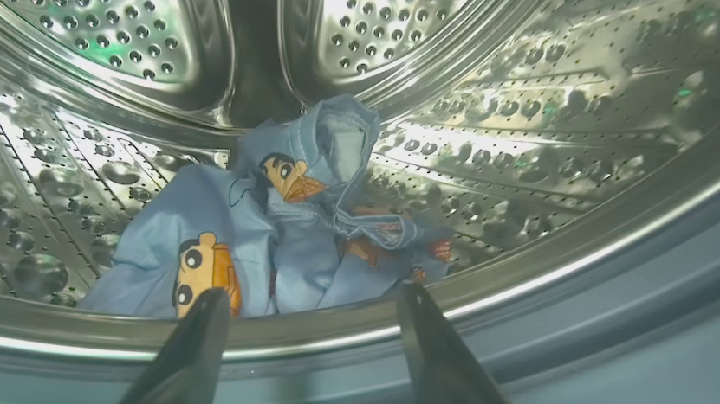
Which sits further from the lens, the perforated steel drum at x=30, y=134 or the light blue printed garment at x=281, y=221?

the perforated steel drum

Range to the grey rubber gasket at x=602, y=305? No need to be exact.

13 centimetres

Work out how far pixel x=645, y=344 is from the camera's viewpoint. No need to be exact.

12 centimetres

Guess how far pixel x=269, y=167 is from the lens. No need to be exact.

23 centimetres

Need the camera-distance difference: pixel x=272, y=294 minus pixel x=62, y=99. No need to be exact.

-12 centimetres

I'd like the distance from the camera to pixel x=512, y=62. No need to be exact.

35 centimetres

